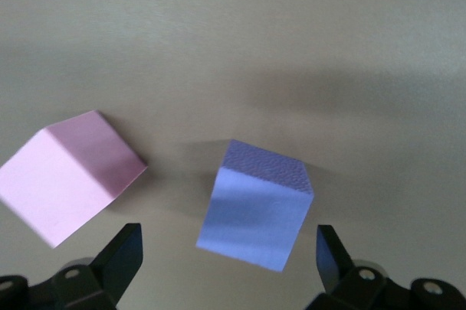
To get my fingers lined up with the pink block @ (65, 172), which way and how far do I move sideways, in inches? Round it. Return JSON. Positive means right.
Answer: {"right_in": -4}
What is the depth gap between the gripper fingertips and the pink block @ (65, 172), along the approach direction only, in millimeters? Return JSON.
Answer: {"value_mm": 23}
